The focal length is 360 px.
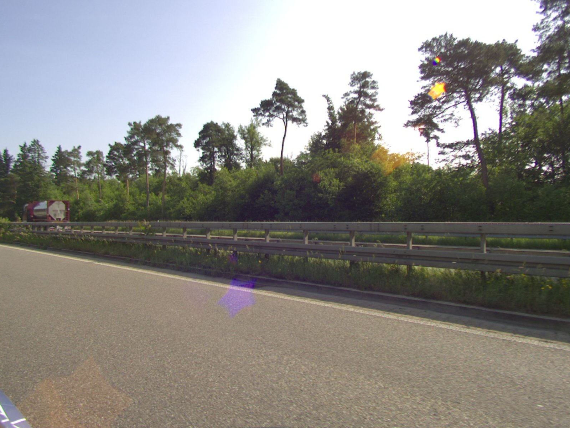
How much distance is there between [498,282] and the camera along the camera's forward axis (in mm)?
6194

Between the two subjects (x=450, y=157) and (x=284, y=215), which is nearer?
(x=450, y=157)

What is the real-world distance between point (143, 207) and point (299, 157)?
123 feet

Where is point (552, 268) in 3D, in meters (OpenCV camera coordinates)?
(3.87, 0.77, 5.32)

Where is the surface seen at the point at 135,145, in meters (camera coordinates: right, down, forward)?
(-27.24, -12.03, 63.56)

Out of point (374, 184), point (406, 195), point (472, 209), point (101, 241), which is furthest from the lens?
point (374, 184)

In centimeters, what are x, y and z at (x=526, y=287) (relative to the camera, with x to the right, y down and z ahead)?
(369, 110, 559)

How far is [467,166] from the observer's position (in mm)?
33370

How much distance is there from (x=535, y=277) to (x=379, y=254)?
2.68 m

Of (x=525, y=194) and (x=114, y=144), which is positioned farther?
(x=114, y=144)

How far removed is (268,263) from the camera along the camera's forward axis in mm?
8851

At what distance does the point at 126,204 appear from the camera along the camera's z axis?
70910 millimetres

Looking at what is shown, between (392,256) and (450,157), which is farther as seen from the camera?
(450,157)

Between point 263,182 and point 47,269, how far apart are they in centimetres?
3489

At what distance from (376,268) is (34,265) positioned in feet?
36.7

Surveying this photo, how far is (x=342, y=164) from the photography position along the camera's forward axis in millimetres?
41534

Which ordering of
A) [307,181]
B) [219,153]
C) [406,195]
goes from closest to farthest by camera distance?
[406,195]
[307,181]
[219,153]

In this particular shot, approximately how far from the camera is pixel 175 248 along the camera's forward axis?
1254cm

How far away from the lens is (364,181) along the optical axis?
36614mm

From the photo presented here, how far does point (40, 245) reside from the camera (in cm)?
1906

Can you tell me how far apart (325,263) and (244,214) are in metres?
36.5

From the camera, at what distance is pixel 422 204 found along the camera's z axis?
106ft

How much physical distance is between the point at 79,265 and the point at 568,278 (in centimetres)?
1258
